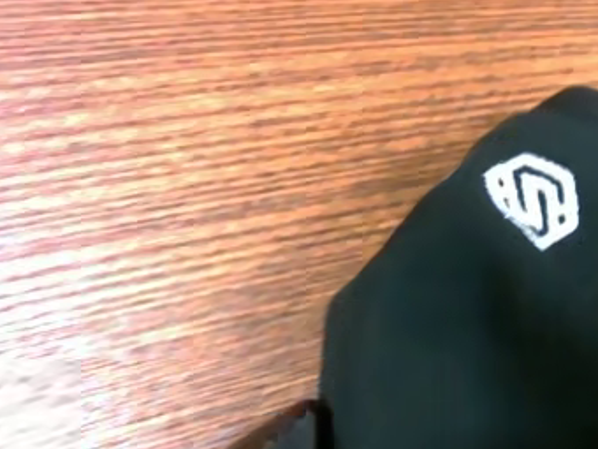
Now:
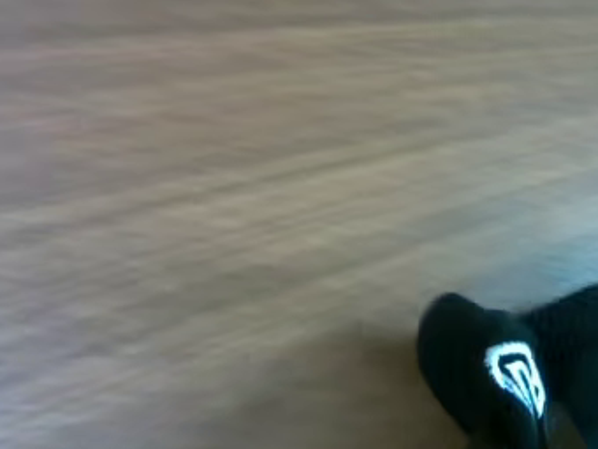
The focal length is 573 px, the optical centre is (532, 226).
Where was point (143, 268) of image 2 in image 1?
[499, 109]
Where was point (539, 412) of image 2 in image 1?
on the gripper
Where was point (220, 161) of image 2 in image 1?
[561, 23]
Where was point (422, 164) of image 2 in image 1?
out of view
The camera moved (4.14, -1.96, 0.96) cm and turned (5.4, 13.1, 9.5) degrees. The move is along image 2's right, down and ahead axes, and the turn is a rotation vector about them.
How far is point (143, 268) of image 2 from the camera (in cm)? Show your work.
In image 1: (499, 109)
Lens distortion: small
With the camera's turn undone = (499, 109) rotated by (-5.4, -13.1, -9.5) degrees = (350, 179)
Parallax in x = 350 - 143 = 207 px
Pixels from centre = 350 - 532 = -182 px
Depth = (focal length * move right - pixels from centre * move ahead) / parallax = (573 * 4.14 - (-182) * 0.96) / 207 = (2372.22 - (-174.72)) / 207 = 2546.94 / 207 = 12.3 cm
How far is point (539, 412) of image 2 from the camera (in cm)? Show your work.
In image 1: it moves with the camera, so can't triangulate
Estimated depth ~ 8.3 cm
